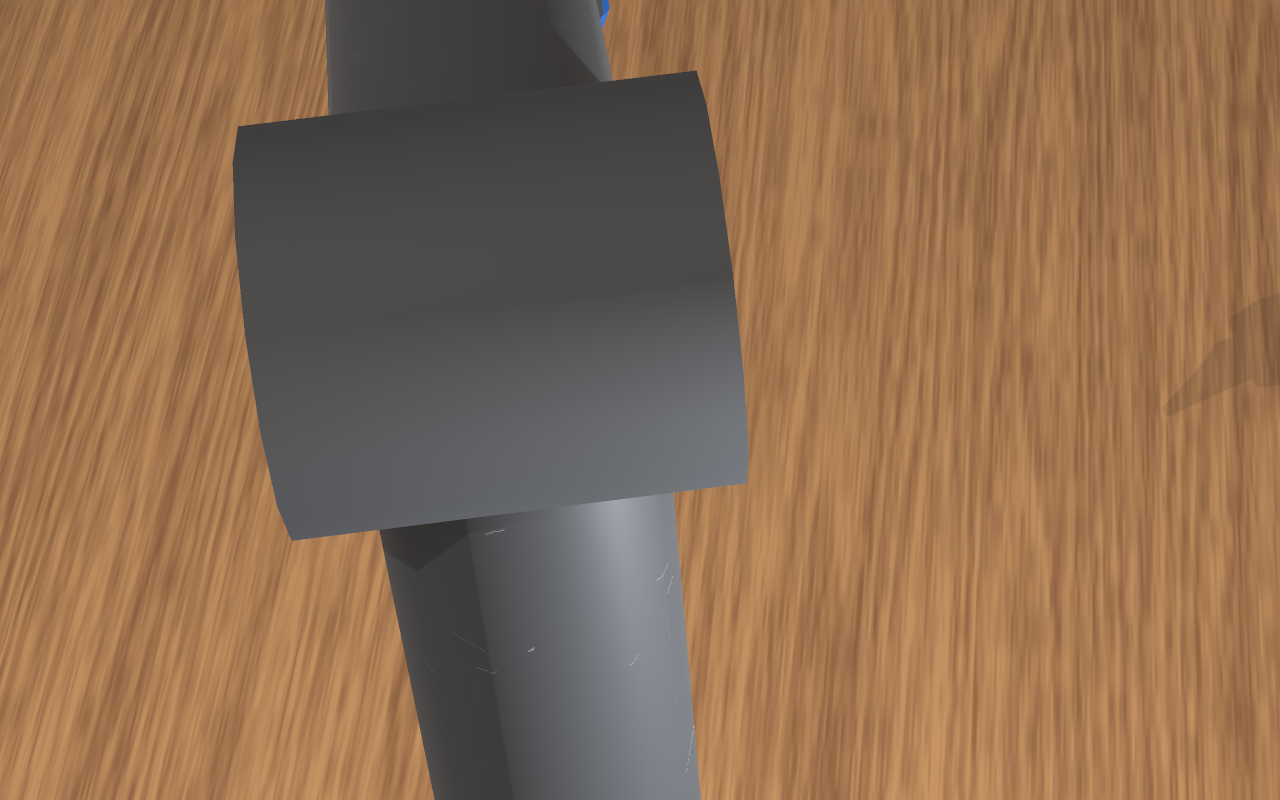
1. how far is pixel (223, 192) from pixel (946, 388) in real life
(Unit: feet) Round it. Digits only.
2
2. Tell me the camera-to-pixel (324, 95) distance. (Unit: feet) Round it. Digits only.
7
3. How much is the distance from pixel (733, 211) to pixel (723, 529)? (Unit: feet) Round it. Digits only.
1
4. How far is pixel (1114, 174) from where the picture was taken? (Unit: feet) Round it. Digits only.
7
